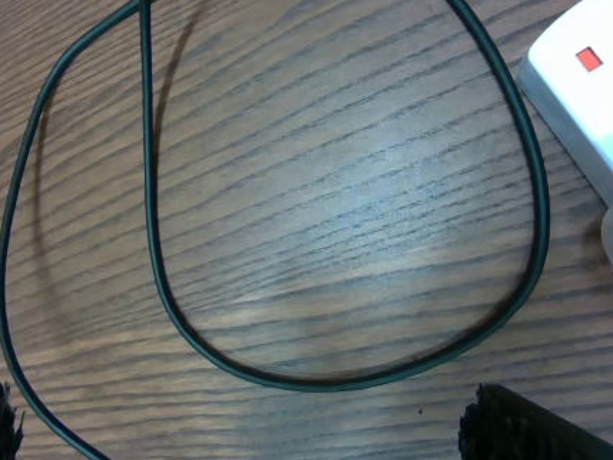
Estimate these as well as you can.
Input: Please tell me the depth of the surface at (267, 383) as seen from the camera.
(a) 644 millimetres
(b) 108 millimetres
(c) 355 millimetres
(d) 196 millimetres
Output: d
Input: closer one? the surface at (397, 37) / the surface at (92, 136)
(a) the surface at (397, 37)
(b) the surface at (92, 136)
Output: a
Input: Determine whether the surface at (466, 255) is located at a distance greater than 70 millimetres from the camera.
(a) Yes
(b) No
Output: a
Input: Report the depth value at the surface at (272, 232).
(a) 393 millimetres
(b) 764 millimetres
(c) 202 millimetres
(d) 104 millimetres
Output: c
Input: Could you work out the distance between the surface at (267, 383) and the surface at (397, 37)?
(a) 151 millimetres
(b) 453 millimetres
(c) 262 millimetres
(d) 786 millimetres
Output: a
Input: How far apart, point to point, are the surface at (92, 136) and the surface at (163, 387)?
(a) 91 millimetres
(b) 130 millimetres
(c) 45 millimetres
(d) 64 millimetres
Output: b
